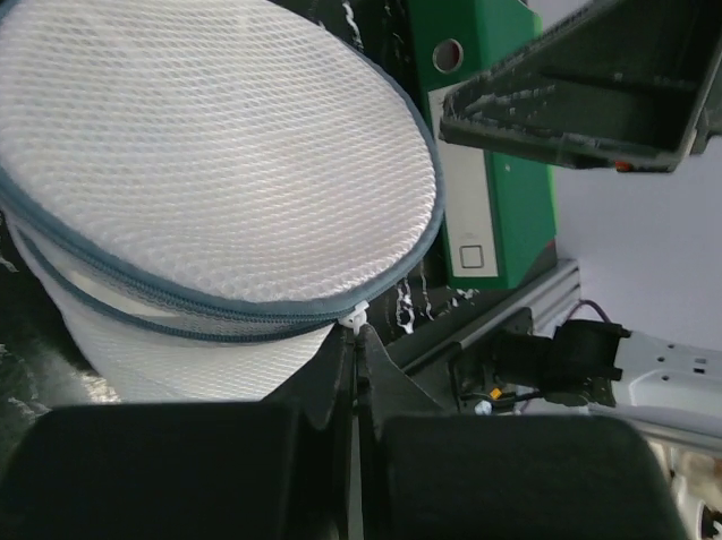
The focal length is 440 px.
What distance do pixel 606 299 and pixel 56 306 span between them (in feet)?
2.576

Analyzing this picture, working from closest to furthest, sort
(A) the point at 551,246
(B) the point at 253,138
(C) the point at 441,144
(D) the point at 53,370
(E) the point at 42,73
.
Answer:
(E) the point at 42,73 < (B) the point at 253,138 < (D) the point at 53,370 < (C) the point at 441,144 < (A) the point at 551,246

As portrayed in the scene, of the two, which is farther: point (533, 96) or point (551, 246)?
point (551, 246)

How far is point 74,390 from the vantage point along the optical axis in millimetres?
241

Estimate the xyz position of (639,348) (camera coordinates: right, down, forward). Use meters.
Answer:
(0.276, 0.078, 0.432)

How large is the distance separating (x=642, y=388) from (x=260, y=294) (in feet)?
1.411

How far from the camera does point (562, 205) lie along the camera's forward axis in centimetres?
75.0

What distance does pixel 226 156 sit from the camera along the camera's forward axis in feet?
0.494

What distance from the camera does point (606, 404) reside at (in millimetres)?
439

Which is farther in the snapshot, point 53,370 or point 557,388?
point 557,388

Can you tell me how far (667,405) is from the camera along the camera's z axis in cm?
40.9

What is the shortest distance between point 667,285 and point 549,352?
344 millimetres

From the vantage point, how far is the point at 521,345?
521 mm

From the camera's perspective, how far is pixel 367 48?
0.404 m

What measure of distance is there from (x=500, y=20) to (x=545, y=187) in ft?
0.802

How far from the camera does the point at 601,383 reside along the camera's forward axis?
17.04 inches

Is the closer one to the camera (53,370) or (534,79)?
(534,79)

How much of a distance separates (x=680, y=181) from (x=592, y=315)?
0.259 meters

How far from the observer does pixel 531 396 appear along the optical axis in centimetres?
49.2

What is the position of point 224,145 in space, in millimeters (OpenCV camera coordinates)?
(-47, -43, 152)

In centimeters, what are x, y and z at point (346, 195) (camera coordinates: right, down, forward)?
(-0.5, -2.7, 16.3)

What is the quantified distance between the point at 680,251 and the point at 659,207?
75 mm

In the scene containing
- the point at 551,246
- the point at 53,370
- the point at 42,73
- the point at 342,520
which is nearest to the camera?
the point at 342,520
